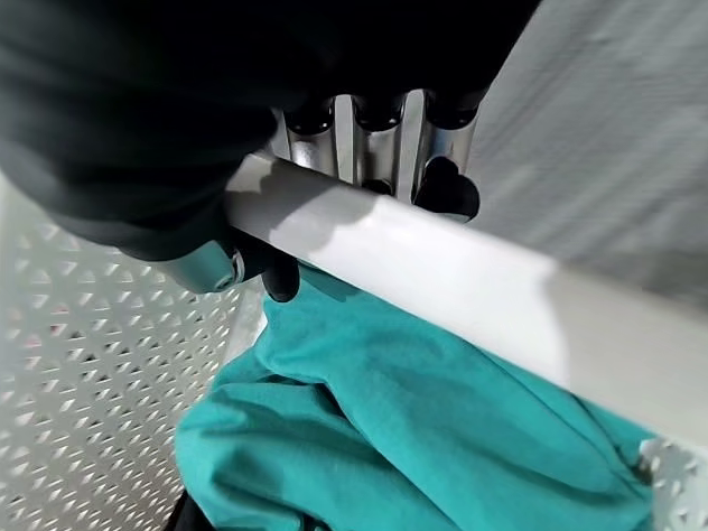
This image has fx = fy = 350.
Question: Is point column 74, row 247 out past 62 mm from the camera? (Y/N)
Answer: Y

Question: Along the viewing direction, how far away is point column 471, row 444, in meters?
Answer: Somewhere near 0.133 m.

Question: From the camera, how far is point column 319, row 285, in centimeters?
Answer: Depth: 13.9 cm.

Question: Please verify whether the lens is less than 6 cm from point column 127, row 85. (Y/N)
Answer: Y

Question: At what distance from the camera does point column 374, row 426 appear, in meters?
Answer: Roughly 0.134 m from the viewpoint.

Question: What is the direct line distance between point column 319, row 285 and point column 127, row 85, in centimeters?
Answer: Best guess: 10.0 cm.

